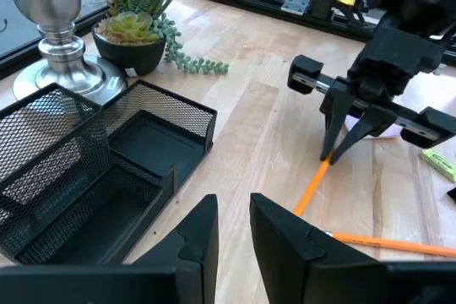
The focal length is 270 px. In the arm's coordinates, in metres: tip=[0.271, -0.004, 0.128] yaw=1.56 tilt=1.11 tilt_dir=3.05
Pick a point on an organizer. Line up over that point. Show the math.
Organizer: at (48, 180)
Spot straight below the gripper: (191, 301)
Error right in the picture ≈ -0.111 m
Error up in the picture ≈ 0.058 m
Picture right, in the arm's axes = (cos(yaw), sin(yaw)) = (cos(1.56), sin(1.56)) = (0.011, 1.000)
Picture up, in the arm's axes = (-sin(yaw), cos(yaw)) = (-1.000, 0.011)
Move = error right × picture right + error up × picture up = -0.111 × (0.011, 1.000) + 0.058 × (-1.000, 0.011) = (-0.059, -0.110) m
Target = tip + move = (0.271, -0.004) + (-0.059, -0.110) = (0.212, -0.114) m
Distance to move = √((-0.059)² + (-0.110)²) = 0.125 m
Lined up already (within 0.02 m)? 0.125 ≥ 0.02, so no
